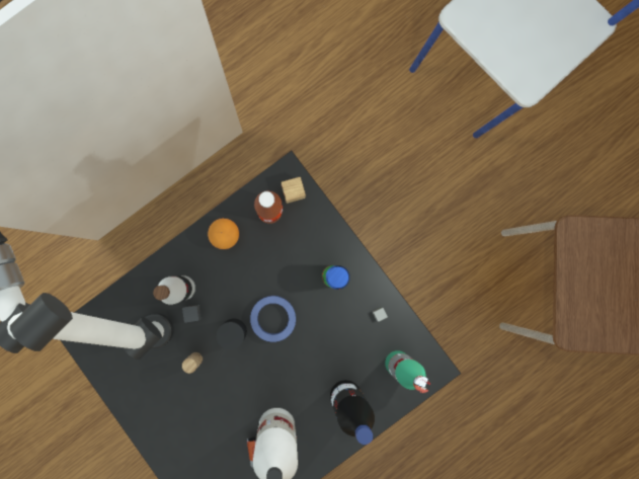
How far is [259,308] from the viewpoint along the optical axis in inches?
49.14

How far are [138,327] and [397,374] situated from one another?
55.9 centimetres

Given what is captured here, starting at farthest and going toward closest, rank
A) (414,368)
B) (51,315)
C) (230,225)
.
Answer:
(230,225) > (414,368) > (51,315)

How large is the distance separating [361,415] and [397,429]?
4.008ft

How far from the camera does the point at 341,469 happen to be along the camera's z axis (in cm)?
214.3

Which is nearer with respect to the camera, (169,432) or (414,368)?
(414,368)

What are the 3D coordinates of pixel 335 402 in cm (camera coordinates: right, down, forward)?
(3.4, 35.6, 115.6)

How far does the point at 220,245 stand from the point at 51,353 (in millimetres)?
1320

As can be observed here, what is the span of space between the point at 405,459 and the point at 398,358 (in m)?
1.154

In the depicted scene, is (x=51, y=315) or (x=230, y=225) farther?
(x=230, y=225)

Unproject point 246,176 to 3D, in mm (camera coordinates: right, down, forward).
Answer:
(-306, -263, 2179)

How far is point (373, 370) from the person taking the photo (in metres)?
1.282

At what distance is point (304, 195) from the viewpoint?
1247 mm

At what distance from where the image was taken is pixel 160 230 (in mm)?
2144

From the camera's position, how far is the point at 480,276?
7.288ft

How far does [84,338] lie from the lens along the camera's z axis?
0.870m

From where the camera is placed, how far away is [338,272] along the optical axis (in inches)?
45.46

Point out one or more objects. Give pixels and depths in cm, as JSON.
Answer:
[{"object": "can", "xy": [335, 276], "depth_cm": 115.4}, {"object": "bottle", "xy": [174, 290], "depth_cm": 108.8}, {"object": "cube", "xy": [191, 313], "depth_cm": 122.6}]
